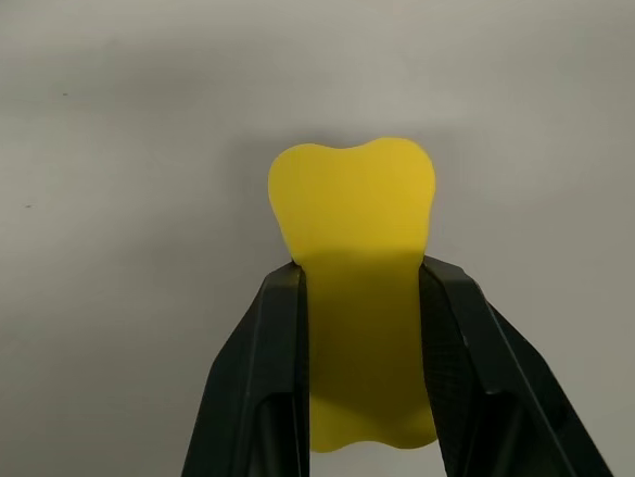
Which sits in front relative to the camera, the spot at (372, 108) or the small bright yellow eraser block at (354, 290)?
The small bright yellow eraser block at (354, 290).
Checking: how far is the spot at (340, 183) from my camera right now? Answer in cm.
About 9.1 cm.
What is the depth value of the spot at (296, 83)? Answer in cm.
About 13.0 cm.
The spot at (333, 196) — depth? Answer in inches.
About 3.6 in.
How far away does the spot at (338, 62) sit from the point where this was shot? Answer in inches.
About 5.2 in.
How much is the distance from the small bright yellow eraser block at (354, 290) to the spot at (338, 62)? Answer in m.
About 0.078 m.
